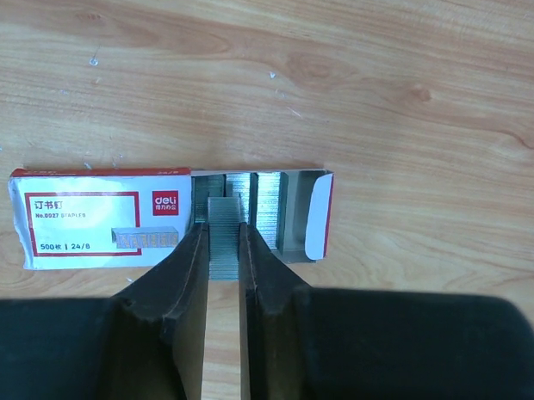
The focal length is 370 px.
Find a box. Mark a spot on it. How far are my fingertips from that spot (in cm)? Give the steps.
Where the fingertips would meet: pixel (207, 236), depth ≈ 14.9 cm
Box: pixel (100, 218), depth ≈ 14.5 cm
Forward = object depth - fingertip depth = 14.5 - 14.9 = -0.4 cm
Right of the fingertips ≈ -4.2 cm
Down from the fingertips ≈ -0.7 cm
Total distance = sqrt(forward^2 + right^2 + down^2) = sqrt((-0.4)^2 + (-4.2)^2 + (-0.7)^2) = 4.3 cm
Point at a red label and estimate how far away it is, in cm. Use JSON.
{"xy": [165, 201], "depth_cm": 14.6}
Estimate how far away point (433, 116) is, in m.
0.157
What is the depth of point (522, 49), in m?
0.152
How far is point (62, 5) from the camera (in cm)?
13.4
